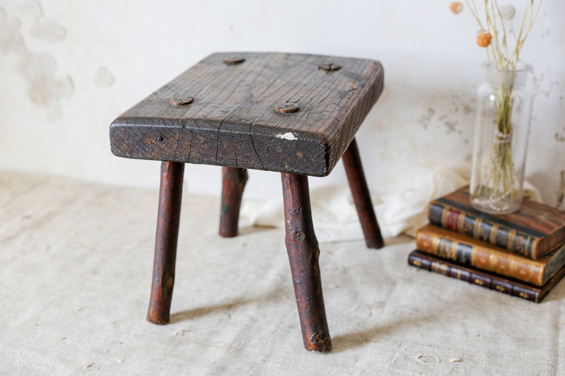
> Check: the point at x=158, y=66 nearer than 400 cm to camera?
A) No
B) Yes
B
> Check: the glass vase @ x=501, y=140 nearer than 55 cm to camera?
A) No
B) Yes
A
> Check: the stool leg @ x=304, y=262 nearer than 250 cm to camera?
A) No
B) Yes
B
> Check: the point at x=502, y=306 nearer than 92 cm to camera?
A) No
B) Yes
A
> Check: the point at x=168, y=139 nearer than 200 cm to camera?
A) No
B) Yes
B
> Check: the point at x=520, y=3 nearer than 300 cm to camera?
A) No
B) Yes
B
